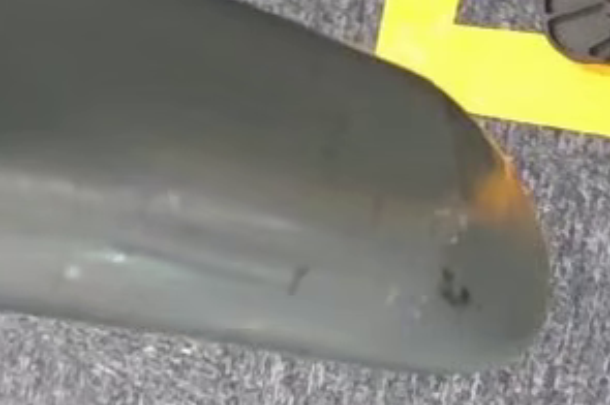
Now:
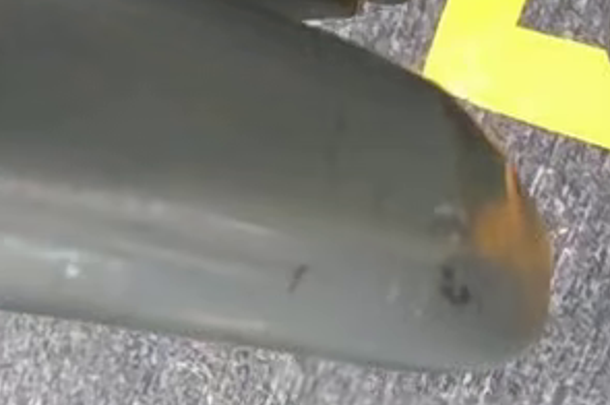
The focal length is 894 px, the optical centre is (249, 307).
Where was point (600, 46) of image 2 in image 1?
[538, 31]
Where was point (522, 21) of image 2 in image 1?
[459, 19]
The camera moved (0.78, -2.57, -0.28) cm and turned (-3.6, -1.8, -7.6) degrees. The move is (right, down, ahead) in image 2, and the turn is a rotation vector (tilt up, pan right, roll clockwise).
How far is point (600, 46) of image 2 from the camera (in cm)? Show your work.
Match in image 1: (538, 31)
Lens distortion: small
With the camera's turn undone = (538, 31) rotated by (3.6, 1.8, 7.6) degrees = (615, 9)
Shift in y = 9 − 46 = -37 px
Pixels from centre = 9 − 307 = -298 px
Depth = (focal length × move down − pixels from centre × move ahead) ÷ shift = (894 × (-2.57) − (-298) × (-0.28)) ÷ (-37) = (-2297.58 − 83.44) ÷ (-37) = -2381.02 ÷ (-37) = 64.4 cm
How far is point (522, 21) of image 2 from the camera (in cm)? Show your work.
Match in image 1: (459, 19)
Lens distortion: small
With the camera's turn undone = (459, 19) rotated by (3.6, 1.8, 7.6) degrees = (535, -14)
Shift in y = -14 − 21 = -35 px
Pixels from centre = -14 − 307 = -321 px
Depth = (focal length × move down − pixels from centre × move ahead) ÷ shift = (894 × (-2.57) − (-321) × (-0.28)) ÷ (-35) = (-2297.58 − 89.88) ÷ (-35) = -2387.46 ÷ (-35) = 68.2 cm
